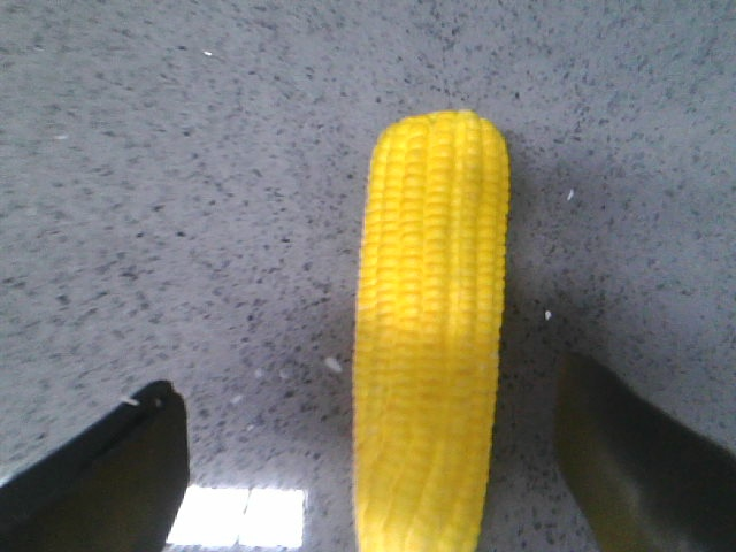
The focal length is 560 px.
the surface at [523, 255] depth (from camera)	23.4 cm.
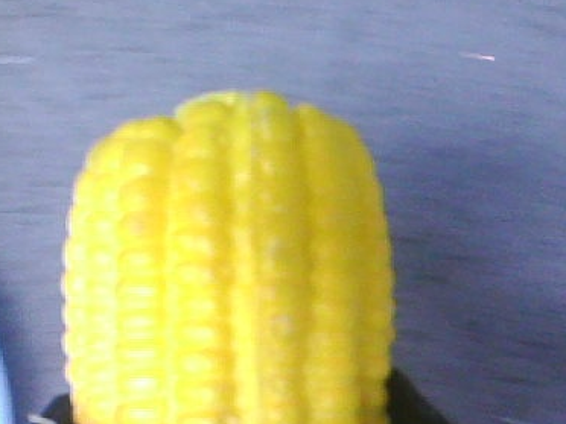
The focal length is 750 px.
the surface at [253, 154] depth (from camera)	10.1 cm.
